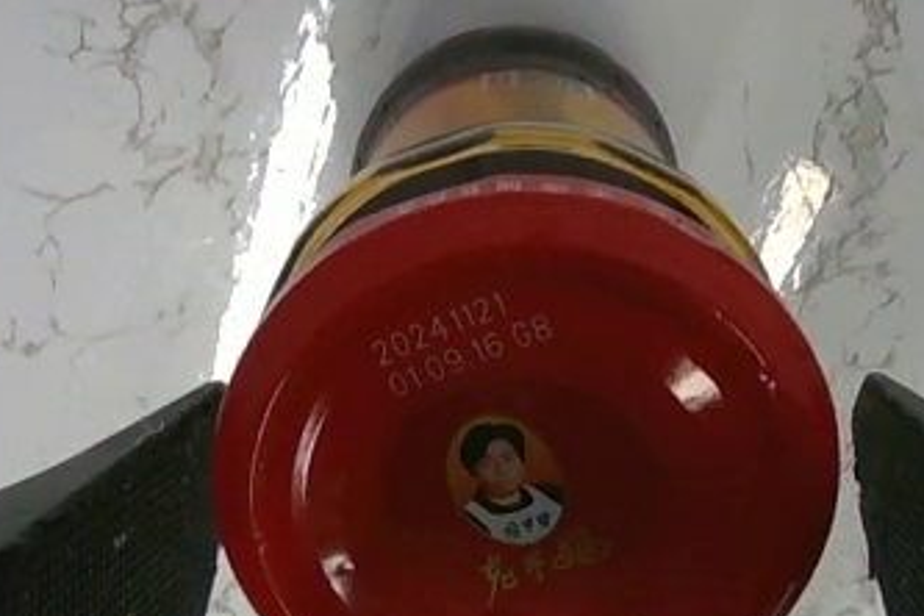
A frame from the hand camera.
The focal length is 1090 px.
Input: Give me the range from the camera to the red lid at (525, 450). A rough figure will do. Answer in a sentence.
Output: Judging by eye, the red lid at (525, 450) is 11 cm from the camera.
